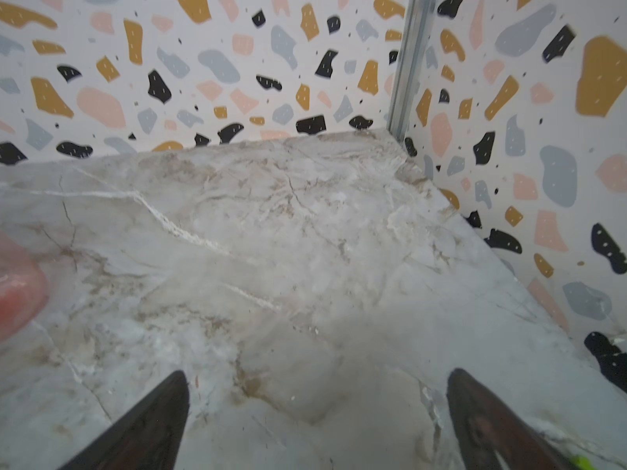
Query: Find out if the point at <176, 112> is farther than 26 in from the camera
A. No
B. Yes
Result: A
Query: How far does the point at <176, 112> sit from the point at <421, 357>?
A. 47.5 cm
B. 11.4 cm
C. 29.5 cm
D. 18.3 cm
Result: A
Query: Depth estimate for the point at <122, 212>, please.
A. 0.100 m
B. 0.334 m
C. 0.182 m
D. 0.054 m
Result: B
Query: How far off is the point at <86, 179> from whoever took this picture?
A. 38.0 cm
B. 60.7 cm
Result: A
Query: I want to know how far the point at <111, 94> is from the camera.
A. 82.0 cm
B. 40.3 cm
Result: B
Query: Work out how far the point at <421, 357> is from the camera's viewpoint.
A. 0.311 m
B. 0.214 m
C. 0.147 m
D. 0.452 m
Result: B
